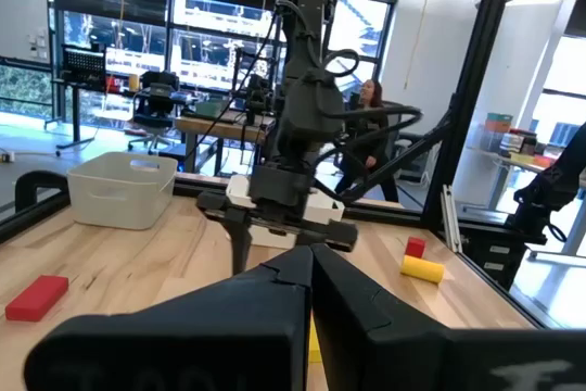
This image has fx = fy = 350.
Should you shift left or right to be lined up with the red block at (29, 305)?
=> Left for the red block at (29, 305).
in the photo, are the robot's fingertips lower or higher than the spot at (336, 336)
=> The robot's fingertips are higher in the photo.
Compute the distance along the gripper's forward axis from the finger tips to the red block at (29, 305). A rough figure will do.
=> I'd say 19cm.
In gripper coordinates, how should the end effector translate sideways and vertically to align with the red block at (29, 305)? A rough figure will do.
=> Move 26cm to the left and 16cm down.
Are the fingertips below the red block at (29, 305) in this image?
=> No.
